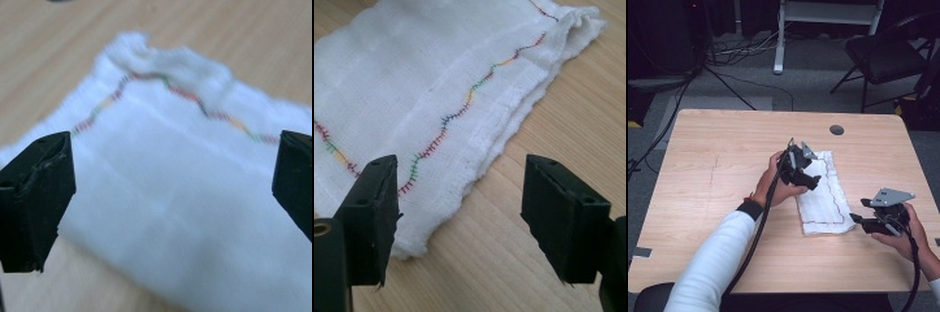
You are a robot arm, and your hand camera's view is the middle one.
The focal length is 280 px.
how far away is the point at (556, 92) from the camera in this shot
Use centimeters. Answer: 22.1 centimeters.
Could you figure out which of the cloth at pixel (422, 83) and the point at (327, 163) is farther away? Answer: The cloth at pixel (422, 83).
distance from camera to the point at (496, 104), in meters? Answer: 0.195 meters.
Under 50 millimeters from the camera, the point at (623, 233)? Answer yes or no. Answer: No.
